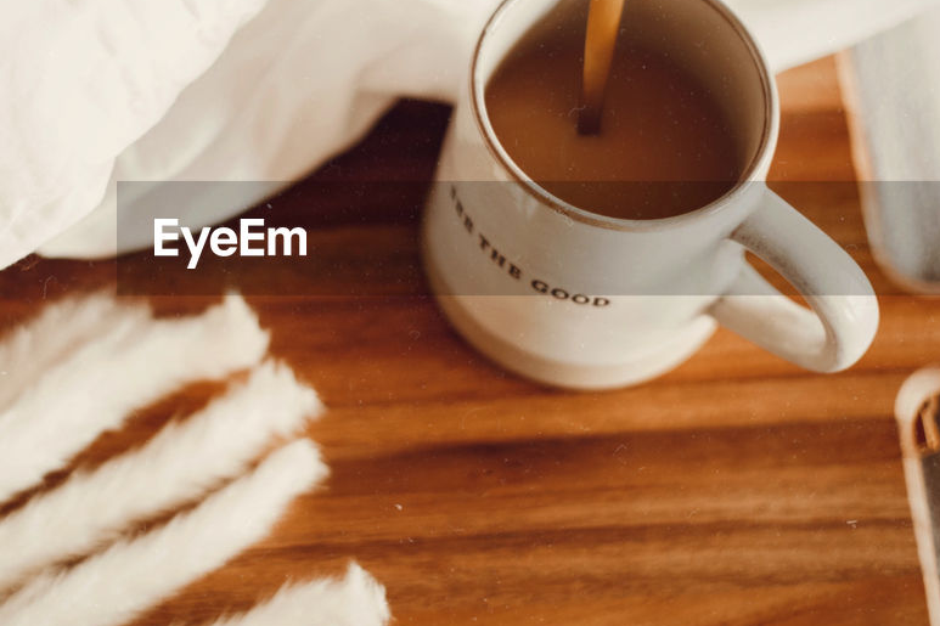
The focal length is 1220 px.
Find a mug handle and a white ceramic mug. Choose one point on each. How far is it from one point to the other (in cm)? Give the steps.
Mug handle: at (812, 280), depth ≈ 30.6 cm
White ceramic mug: at (632, 266), depth ≈ 30.2 cm
Gap across the image ≈ 4.6 cm
Depth gap = 30.6 - 30.2 = 0.4 cm
Distance = √(gap across the image² + depth gap²) = √(4.6² + 0.4²) = 4.6 cm
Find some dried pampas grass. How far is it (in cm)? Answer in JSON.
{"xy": [56, 528], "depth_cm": 34.7}
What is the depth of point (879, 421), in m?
0.384
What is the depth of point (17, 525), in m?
0.345
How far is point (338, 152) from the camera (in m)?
0.408
